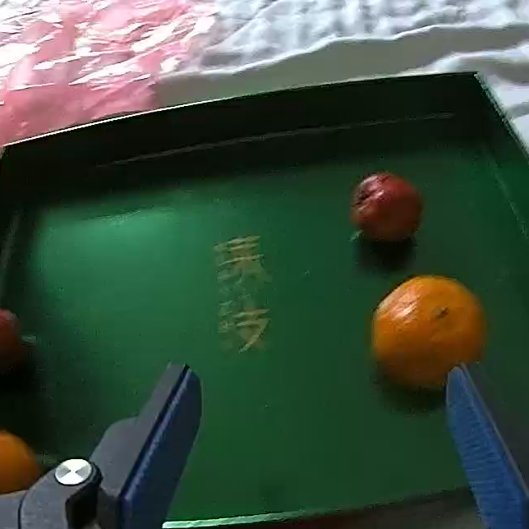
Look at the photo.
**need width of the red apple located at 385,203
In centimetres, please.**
3 centimetres wide.

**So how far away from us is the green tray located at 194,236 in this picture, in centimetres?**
25 centimetres, roughly.

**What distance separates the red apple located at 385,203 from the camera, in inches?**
I'd estimate 9 inches.

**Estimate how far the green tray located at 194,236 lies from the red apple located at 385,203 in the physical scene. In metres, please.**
About 0.10 metres apart.

